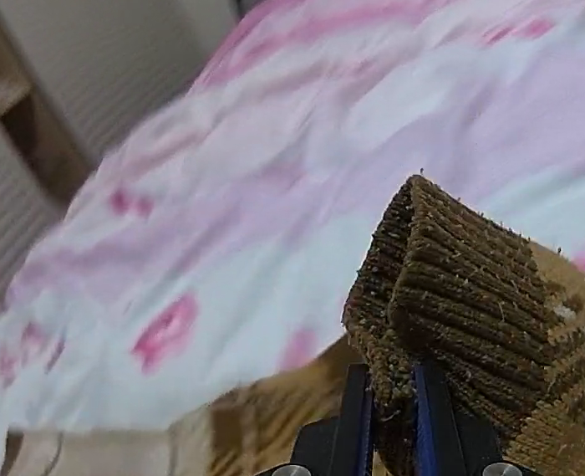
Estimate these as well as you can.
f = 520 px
Quick sanity check: the point at (336, 34) more than 100 centimetres out from the camera?
A) No B) Yes
A
How far into the scene is the point at (133, 66), counting from the camera?
A) 410.1 centimetres B) 199.1 centimetres
B
What's the camera's distance to the point at (226, 352)?
A) 36.5 centimetres B) 72.7 centimetres
A
depth of the point at (237, 320)
A) 37.9 centimetres B) 60.9 centimetres C) 97.9 centimetres D) 23.6 centimetres
A
Find the distance between the point at (171, 63) and the camera.
A) 150.1 centimetres B) 220.6 centimetres
B
Can you measure the point at (171, 63) to the point at (336, 34)?
A) 171.3 centimetres B) 315.4 centimetres
A
Can you measure the point at (237, 320) to the point at (90, 332)?
A) 51.8 centimetres B) 25.4 centimetres
B
Less than 50 centimetres between the lens and the point at (178, 387)?
A) No B) Yes
B
